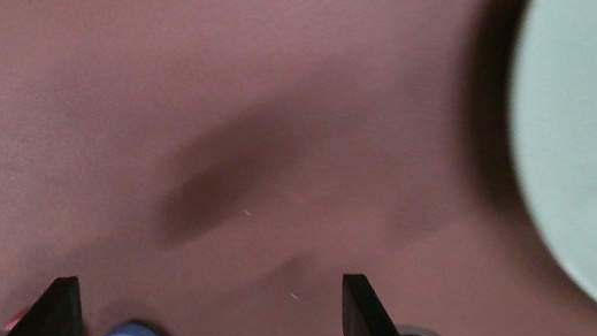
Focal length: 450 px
Is the fingertip distance to the plain pale mint plate at (558, 74) shorter than 6 cm? Answer yes or no.
Answer:
No
